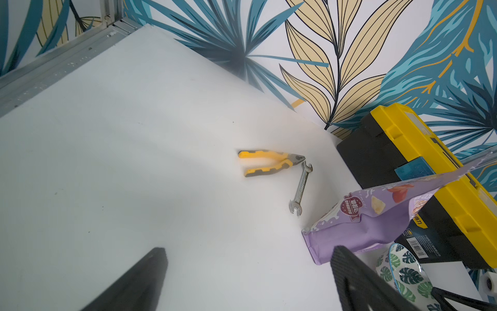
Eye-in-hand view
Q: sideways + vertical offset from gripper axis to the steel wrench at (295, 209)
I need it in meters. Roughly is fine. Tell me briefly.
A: You'd move 0.09m right and 0.16m down.
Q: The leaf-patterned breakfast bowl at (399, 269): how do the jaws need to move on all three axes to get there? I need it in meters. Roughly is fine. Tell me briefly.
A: 0.31m right, 0.27m down and 0.16m forward, relative to the hand.
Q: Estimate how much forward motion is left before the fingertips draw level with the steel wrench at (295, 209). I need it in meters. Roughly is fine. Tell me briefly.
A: Around 0.20m to go.
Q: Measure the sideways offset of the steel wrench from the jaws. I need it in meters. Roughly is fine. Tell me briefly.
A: 0.09m right, more or less.
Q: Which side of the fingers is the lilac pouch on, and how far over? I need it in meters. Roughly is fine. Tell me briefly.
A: Roughly 0.16m right.
